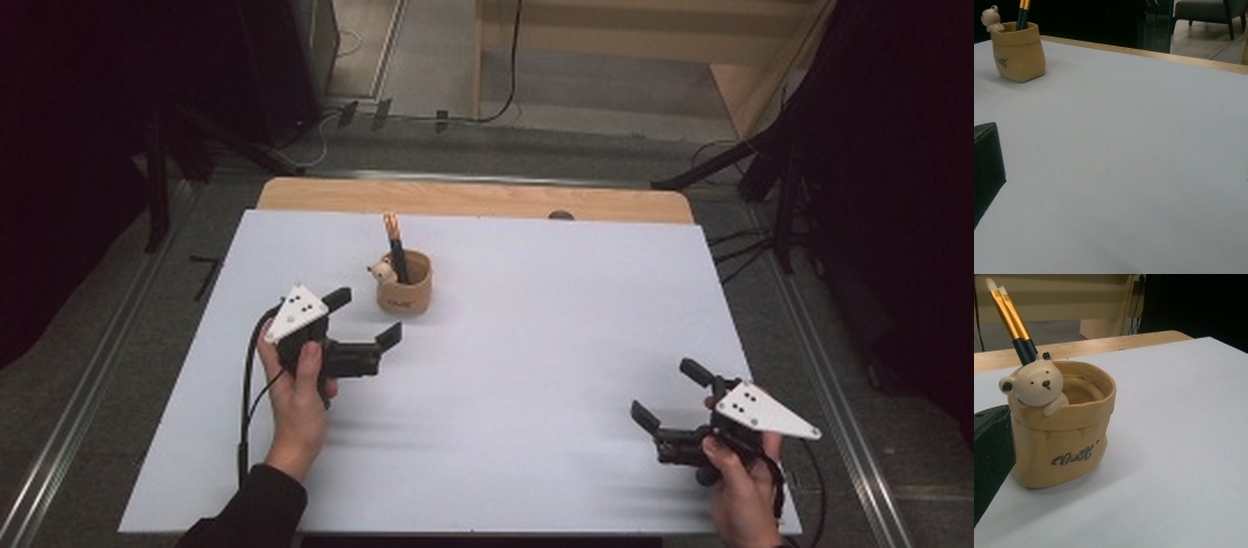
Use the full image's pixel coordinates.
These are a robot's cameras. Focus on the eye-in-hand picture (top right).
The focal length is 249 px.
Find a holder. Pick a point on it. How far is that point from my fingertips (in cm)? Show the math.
Where the fingertips would meet: at (1128, 151), depth ≈ 11.2 cm
Holder: at (1019, 51), depth ≈ 36.6 cm
Forward = object depth − fingertip depth = 36.6 − 11.2 = 25.4 cm
Right of the fingertips ≈ -14.1 cm
Down from the fingertips ≈ -13.2 cm
Straight-line distance = √(forward² + right² + down²) = √(25.4² + (-14.1)² + (-13.2)²) = 31.9 cm
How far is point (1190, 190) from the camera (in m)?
0.193
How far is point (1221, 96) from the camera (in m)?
0.317
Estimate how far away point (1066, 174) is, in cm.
21.8
